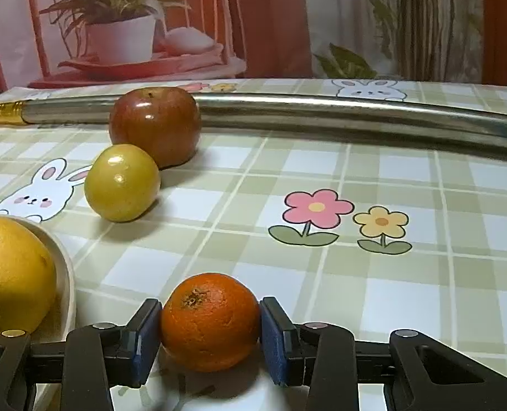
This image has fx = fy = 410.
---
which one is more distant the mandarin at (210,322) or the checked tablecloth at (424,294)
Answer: the checked tablecloth
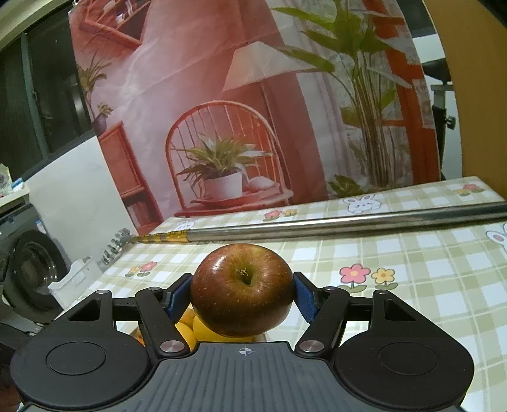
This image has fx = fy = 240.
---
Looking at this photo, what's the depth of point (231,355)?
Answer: 5.3 centimeters
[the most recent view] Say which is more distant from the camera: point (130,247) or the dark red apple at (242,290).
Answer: point (130,247)
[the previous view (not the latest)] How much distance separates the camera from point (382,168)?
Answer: 27.4 centimeters
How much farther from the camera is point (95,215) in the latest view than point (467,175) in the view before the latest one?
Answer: 109.3 centimeters
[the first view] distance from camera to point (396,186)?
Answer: 25.5 centimeters
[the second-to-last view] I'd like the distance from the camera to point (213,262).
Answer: 21.5 centimeters
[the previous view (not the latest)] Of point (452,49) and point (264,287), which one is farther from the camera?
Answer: point (452,49)
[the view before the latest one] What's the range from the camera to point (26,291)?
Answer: 15.2 centimeters
